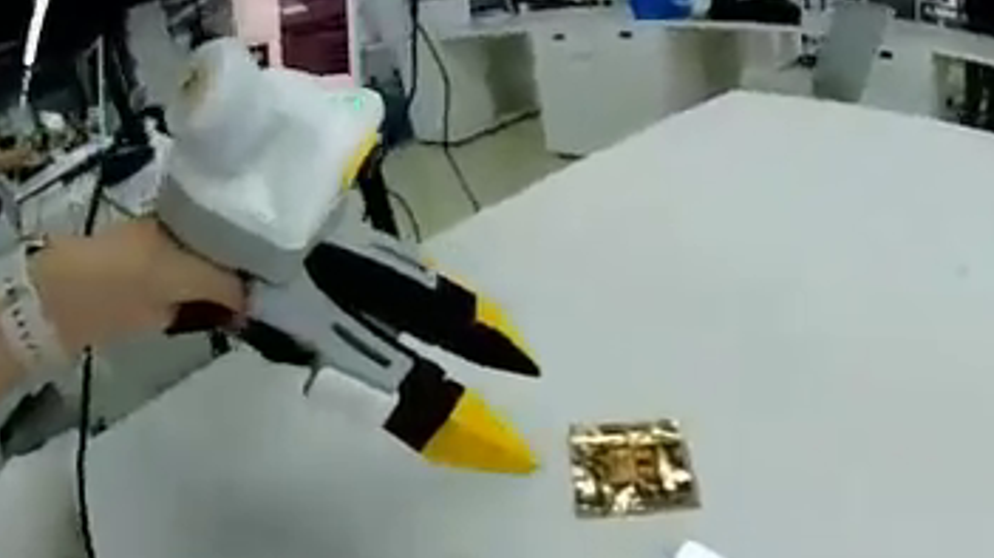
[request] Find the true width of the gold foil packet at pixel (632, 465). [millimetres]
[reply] ~62 millimeters.
